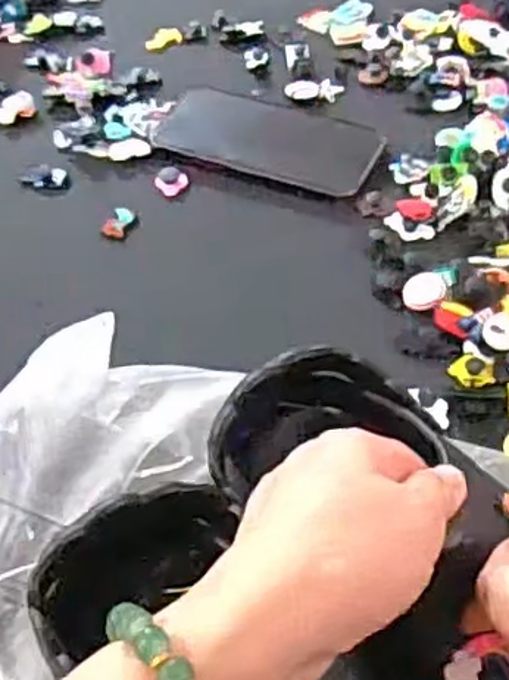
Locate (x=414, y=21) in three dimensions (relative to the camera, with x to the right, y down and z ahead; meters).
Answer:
(0.134, -0.266, 0.748)

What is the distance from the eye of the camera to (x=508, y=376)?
19.50 inches

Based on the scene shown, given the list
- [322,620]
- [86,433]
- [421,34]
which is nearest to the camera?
[322,620]

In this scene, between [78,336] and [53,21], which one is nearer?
[78,336]

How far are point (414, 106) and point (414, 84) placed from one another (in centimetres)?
2.7

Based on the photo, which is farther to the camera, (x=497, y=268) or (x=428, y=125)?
(x=428, y=125)

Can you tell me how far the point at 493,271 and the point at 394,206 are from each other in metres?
0.092

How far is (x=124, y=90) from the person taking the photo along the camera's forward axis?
711 millimetres

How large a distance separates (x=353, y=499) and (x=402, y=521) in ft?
0.058

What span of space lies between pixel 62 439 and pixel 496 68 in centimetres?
45.0

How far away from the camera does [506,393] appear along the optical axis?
19.23 inches

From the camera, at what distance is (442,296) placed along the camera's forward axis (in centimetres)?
53.6

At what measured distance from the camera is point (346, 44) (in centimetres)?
74.0

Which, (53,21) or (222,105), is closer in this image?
(222,105)

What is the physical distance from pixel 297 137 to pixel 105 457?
295mm

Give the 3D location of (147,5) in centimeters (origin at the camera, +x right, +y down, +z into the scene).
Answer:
(-9.3, -29.4, 80.3)

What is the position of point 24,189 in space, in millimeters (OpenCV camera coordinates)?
(-159, -104, 636)

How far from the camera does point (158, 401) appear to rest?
1.616 ft

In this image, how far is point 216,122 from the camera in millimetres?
671

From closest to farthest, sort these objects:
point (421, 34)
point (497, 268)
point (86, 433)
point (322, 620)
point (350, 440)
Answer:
1. point (322, 620)
2. point (350, 440)
3. point (86, 433)
4. point (497, 268)
5. point (421, 34)

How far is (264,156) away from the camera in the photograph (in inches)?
25.28

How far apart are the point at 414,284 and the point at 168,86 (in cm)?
28.8

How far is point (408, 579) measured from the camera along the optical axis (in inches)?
10.85
